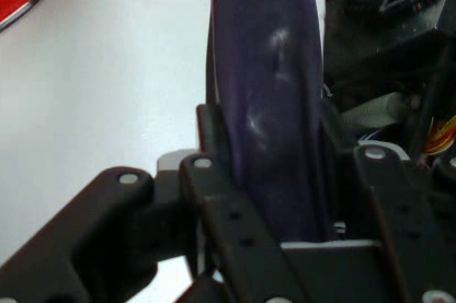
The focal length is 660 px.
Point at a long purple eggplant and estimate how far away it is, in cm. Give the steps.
Position in the image: (265, 65)
Edge pixels: (211, 23), (317, 17)
Apparent size = sqrt((317 - 211)^2 + (23 - 17)^2) = 106 px
Real size ≈ 2.9 cm
Distance = focal length * real size / apparent size = 660 * 2.9 / 106 = 18.1 cm
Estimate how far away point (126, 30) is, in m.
0.355
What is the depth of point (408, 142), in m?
0.689
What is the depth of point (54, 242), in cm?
12.2
